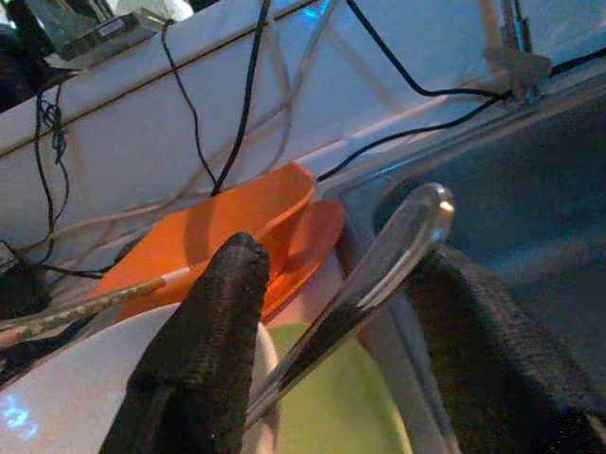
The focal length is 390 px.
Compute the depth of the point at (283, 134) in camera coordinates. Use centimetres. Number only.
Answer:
46.0
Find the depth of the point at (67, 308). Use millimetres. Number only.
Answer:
201
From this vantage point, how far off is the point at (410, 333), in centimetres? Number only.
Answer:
19.6
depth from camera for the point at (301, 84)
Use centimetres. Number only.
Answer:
43.6
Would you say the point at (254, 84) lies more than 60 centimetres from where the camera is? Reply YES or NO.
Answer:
NO.
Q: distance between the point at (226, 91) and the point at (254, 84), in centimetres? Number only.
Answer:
3.2
